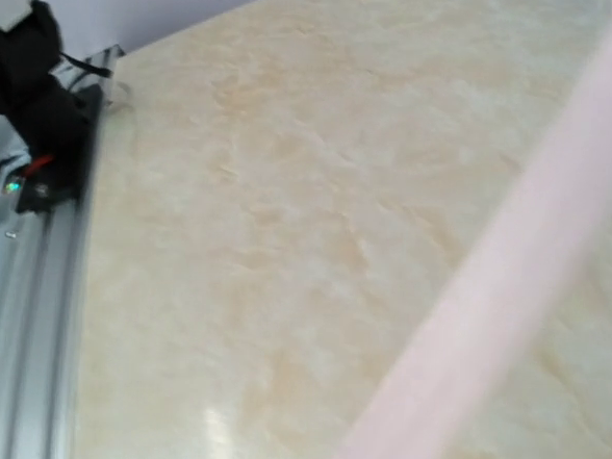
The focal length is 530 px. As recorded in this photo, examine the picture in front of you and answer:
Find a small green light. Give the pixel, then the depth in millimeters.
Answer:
(13, 186), 490 millimeters

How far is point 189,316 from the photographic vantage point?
0.310 m

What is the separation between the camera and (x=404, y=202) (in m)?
0.324

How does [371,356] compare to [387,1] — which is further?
[387,1]

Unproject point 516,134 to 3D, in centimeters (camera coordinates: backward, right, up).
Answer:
(-33.6, 14.0, 6.3)

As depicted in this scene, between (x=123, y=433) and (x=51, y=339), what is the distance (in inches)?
3.97

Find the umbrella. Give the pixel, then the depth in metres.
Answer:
[514,261], 0.272 metres

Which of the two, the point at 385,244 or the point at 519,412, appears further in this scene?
the point at 385,244

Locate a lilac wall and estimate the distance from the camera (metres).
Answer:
[181, 1], 0.648 metres

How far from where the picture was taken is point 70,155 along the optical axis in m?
0.472

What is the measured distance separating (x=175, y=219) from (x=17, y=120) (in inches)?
8.18

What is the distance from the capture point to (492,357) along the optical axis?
0.786 ft

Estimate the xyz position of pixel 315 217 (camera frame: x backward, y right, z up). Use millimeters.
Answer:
(-337, 6, 8)

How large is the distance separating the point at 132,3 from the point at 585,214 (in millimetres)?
594

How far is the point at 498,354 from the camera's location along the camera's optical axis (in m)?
0.240

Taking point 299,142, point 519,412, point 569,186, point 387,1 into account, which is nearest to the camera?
point 519,412

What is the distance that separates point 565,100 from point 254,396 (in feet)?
0.933

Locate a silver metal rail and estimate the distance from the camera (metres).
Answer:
[25,345], 0.333 metres

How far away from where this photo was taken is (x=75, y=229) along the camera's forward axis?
1.330 feet

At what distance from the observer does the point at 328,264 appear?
1.008 feet

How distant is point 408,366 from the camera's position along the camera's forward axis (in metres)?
0.250
